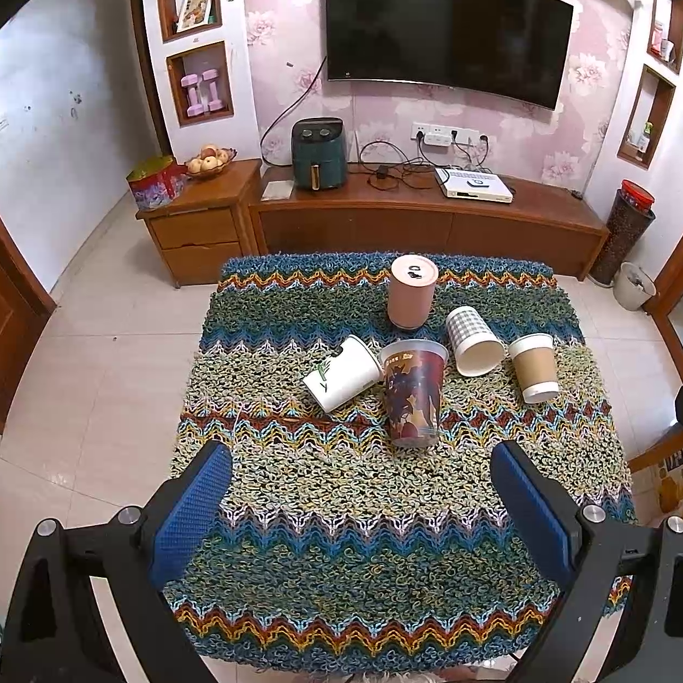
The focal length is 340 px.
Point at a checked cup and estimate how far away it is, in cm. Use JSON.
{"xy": [472, 340], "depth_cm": 41.9}
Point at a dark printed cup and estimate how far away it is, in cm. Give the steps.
Position in the image: (414, 392)
Edges: (383, 395), (441, 393)
Span in the image = √((441 − 383)² + (395 − 393)²) = 58 px
Physical span ≈ 6.8 cm
Distance = focal length × physical span ÷ span in the image = 340 × 6.8 ÷ 58 = 39.9 cm
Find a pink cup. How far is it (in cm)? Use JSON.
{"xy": [411, 300], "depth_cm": 45.3}
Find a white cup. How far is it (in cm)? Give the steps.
Position in the image: (345, 373)
Edges: (314, 399), (372, 351)
Span in the image = √((372 − 314)² + (399 − 351)²) = 75 px
Physical span ≈ 8.9 cm
Distance = focal length × physical span ÷ span in the image = 340 × 8.9 ÷ 75 = 40.3 cm
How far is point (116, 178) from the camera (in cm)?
186.6
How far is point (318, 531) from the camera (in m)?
0.348
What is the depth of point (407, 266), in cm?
44.9
